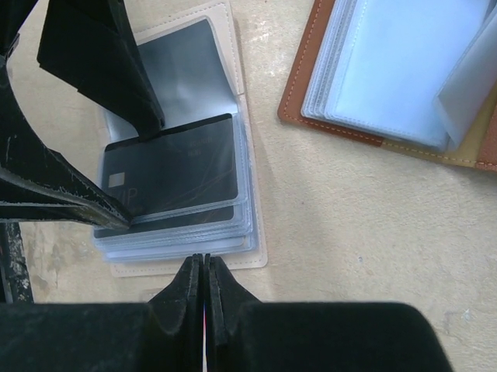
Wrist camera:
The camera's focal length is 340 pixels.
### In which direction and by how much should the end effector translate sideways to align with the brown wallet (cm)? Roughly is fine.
13 centimeters to the right

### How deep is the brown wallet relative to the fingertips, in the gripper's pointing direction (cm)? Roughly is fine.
4 centimeters

